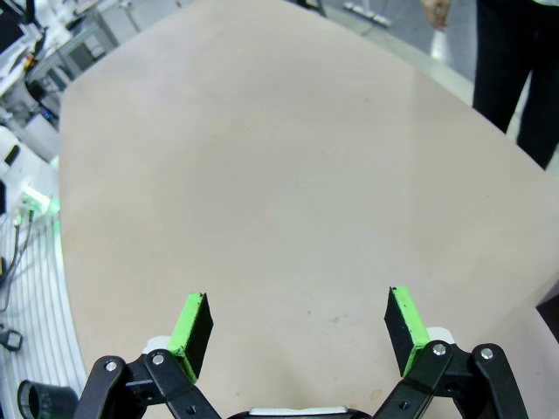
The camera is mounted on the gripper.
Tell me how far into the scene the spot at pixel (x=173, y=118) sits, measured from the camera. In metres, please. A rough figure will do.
0.48 metres
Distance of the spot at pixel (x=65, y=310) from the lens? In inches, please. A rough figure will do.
21 inches
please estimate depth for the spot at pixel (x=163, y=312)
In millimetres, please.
325 millimetres
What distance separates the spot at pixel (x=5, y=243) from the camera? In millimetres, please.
689 millimetres
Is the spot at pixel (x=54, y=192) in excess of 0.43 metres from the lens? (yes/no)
yes
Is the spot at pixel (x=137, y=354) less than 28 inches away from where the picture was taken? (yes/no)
yes
